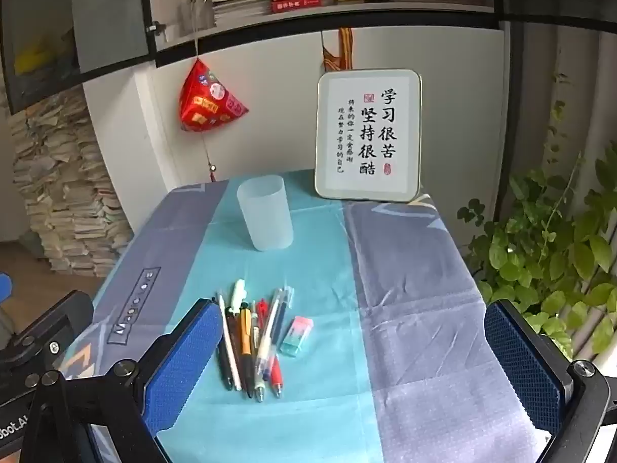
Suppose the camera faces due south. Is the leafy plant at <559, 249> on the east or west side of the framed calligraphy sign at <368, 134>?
west

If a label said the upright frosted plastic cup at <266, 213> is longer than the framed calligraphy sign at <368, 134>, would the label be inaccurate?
yes

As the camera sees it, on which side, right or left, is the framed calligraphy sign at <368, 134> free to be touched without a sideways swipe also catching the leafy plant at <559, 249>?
left

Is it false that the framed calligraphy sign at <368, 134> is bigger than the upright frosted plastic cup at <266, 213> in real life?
no

